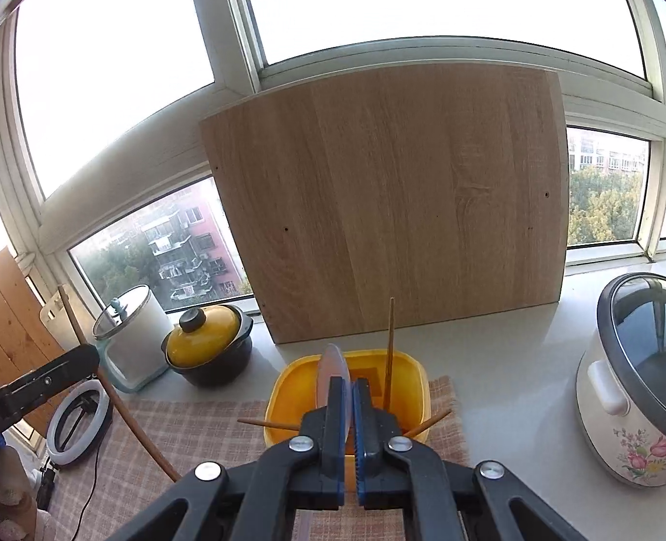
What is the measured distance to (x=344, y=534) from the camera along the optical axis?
230mm

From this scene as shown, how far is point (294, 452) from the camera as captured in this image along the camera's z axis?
7.0 centimetres

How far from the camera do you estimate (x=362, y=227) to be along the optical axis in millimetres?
431

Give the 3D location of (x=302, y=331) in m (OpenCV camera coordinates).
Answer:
(-0.056, 0.107, 0.521)

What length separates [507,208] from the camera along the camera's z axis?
391 mm

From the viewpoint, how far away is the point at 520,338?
1.334 ft

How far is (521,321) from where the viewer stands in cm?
43.4

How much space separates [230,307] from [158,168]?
294mm

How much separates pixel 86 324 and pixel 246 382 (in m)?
0.612

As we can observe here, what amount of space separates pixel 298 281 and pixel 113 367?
414 mm

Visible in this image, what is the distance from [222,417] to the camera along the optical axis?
1.352ft

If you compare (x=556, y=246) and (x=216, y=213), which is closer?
(x=556, y=246)

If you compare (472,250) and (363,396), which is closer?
(363,396)

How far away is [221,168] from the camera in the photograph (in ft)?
1.341

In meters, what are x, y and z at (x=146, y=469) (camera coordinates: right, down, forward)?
(-0.316, 0.314, 0.336)

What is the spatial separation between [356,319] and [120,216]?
555mm

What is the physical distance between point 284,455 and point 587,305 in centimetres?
60.7

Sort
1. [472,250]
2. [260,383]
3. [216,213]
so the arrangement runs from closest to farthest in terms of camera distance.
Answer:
[472,250], [260,383], [216,213]

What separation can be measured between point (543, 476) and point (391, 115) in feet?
1.618

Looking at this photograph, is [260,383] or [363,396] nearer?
[363,396]

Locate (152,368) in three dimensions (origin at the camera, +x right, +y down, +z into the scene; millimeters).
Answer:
(-380, 192, 515)

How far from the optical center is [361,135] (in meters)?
0.374

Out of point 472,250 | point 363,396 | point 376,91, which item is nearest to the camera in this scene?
point 363,396
